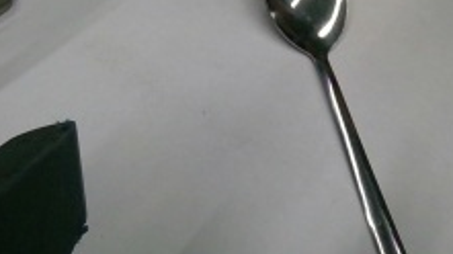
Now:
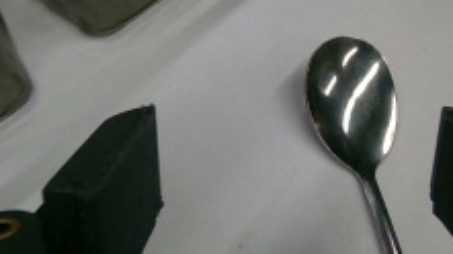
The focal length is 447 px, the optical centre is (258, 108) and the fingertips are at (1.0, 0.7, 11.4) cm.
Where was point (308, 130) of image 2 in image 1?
[266, 22]
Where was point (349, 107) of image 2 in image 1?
out of view
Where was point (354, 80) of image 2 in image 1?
out of view
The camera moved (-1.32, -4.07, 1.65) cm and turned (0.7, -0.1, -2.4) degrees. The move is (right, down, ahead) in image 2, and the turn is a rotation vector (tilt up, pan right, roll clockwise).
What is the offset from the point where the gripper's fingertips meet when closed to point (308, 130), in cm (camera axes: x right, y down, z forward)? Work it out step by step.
In image 1: (266, 22)
Lens distortion: small
Without the rotation = (266, 22) rotated by (-0.7, 0.1, 2.4) degrees = (270, 28)
Disparity in y = 28 − 130 = -102 px
Pixels from centre = 28 − 108 = -80 px
Depth = (focal length × move down − pixels from centre × move ahead) ÷ disparity = (447 × (-4.07) − (-80) × 1.65) ÷ (-102) = (-1819.29 − (-132)) ÷ (-102) = -1687.29 ÷ (-102) = 16.5 cm
Right of the camera = (x − centre x) × depth ÷ focal length = (308 − 258) × 16.5 ÷ 447 = 1.8 cm
Down from the camera = (y − centre y) × depth ÷ focal length = (130 − 108) × 16.5 ÷ 447 = 0.8 cm
From the fingertips = (right, down, depth) − fingertips = (1.8, 0.8, 16.5) − (1.0, 0.7, 11.4) = (0.8, 0.1, 5.1) cm
Between the fingers? no
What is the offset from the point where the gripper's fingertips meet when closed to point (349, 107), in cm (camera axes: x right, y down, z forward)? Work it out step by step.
In image 1: out of view, so can't triangulate
Depth by eye ≈ 16.1 cm
Right of the camera = (x − centre x) × depth ÷ focal length = (349 − 258) × 16.1 ÷ 447 = 3.3 cm
Down from the camera = (y − centre y) × depth ÷ focal length = (107 − 108) × 16.1 ÷ 447 = 0.0 cm
From the fingertips = (right, down, depth) − fingertips = (3.3, 0.0, 16.1) − (1.0, 0.7, 11.4) = (2.3, -0.7, 4.7) cm
Between the fingers? no
